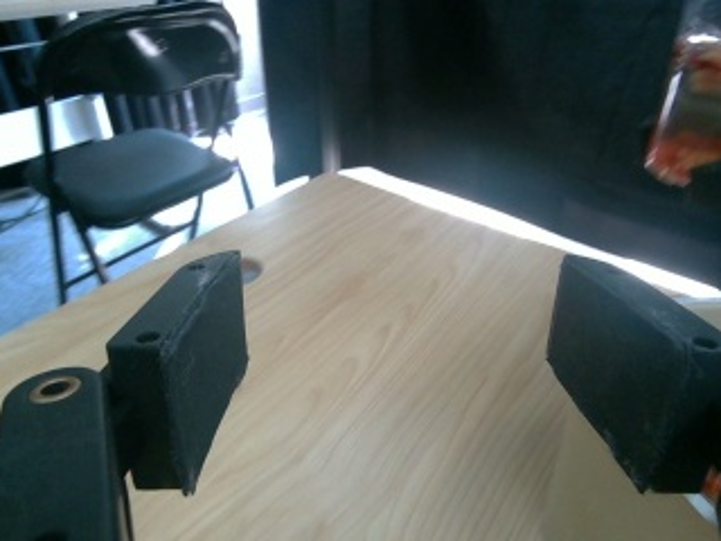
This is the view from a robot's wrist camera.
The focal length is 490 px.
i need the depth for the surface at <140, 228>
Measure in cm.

165.4 cm

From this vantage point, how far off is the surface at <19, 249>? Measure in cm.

158.9 cm

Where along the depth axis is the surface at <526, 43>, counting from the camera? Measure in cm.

120.3 cm

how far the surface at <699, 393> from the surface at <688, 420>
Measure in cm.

0.5 cm

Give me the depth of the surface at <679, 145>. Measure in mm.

244 mm

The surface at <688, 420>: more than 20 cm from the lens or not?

nope

